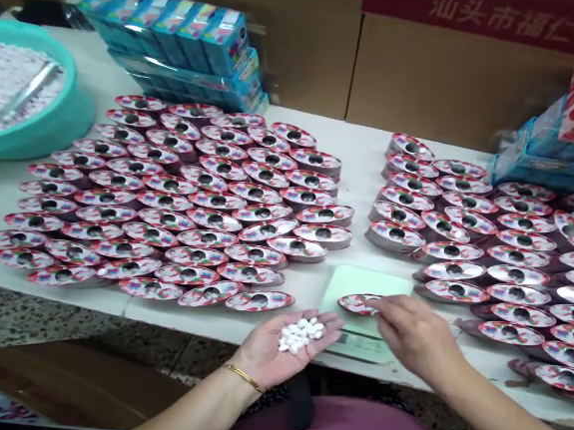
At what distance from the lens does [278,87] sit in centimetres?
63.2

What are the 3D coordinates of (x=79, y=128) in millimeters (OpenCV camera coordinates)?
(-371, -201, 681)

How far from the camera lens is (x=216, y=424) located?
0.26 m

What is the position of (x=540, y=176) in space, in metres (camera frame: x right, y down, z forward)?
(0.408, -0.083, 0.471)

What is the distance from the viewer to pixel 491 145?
0.55 m

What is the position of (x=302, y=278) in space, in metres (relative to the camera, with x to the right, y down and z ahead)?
(0.031, 0.142, 0.513)

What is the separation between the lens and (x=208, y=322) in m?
0.50

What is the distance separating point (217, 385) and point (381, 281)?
0.29 m

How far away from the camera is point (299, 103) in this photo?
65.1cm

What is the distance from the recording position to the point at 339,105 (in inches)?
24.50

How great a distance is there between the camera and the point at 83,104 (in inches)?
26.14

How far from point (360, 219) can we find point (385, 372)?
33.0 centimetres

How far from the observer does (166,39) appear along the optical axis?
1.722 feet

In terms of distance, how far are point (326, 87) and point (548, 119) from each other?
35.5 centimetres

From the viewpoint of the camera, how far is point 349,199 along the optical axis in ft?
1.92

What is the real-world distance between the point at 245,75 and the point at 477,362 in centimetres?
70.5
